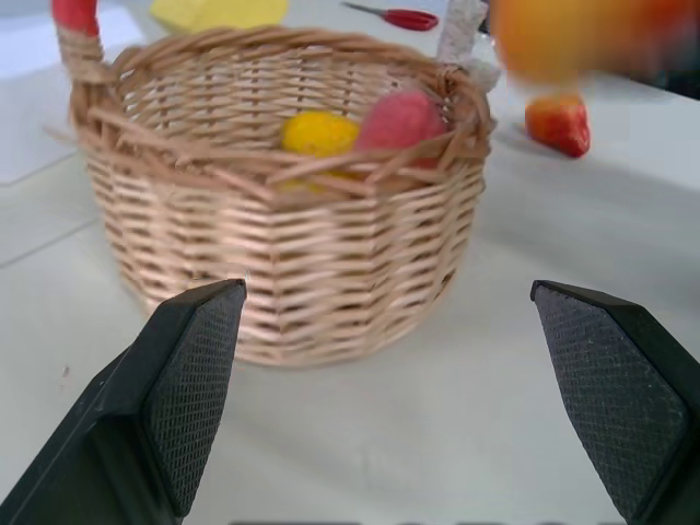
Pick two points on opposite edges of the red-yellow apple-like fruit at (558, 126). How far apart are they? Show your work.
Actual size ≈ 5.6 cm
Edge pixels: (525, 126), (588, 126)
Size in pixels = 588 - 525 = 63 px
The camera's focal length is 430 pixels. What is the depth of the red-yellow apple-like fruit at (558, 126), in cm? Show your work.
Depth = focal length · actual size / size in pixels = 430 · 5.6 / 63 = 38.2 cm
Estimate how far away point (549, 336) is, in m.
0.099
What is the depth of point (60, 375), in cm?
19.6
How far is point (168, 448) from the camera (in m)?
0.064
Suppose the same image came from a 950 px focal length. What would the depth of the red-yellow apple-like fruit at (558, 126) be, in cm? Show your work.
Depth = focal length · actual size / size in pixels = 950 · 5.6 / 63 = 84.4 cm
